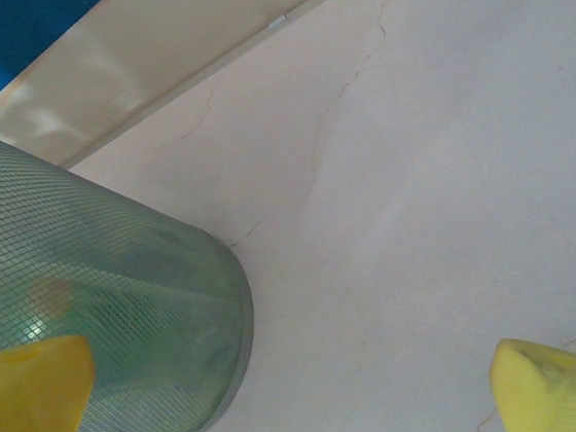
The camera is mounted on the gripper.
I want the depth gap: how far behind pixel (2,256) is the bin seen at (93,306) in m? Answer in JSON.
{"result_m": 0.039}
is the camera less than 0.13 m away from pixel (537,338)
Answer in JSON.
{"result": false}
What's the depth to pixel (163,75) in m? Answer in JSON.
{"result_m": 0.542}
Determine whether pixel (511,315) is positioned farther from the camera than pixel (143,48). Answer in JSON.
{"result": false}
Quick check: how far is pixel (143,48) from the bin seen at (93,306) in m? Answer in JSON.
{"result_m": 0.376}
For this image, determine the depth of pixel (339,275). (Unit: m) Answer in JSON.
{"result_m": 0.337}
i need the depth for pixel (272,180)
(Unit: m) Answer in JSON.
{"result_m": 0.403}
